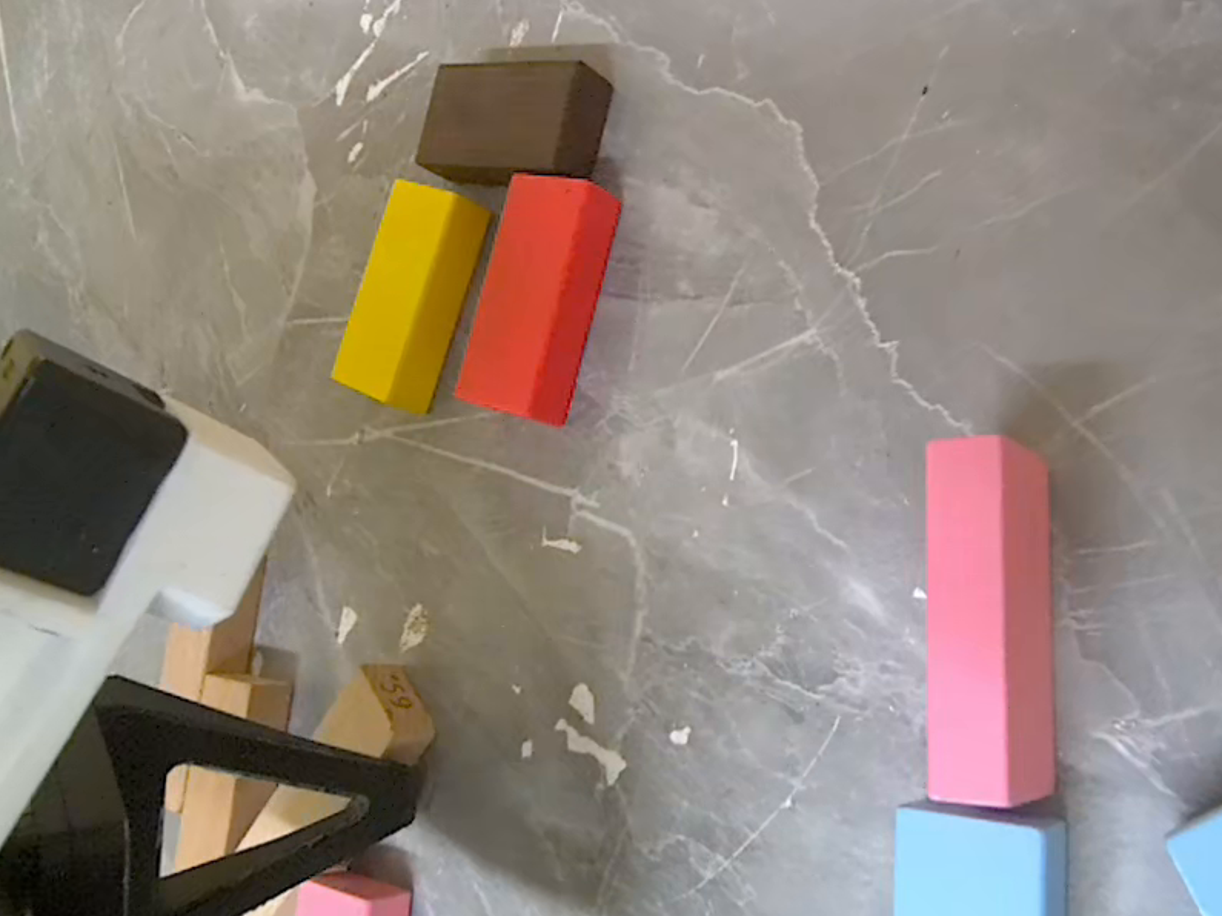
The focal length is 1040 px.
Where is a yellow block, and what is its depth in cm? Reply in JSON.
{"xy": [425, 249], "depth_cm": 29.9}
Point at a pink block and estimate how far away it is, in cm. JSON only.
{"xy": [989, 583], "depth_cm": 18.3}
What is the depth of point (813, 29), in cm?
26.1
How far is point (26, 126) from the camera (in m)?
0.49
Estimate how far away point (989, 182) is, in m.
0.23
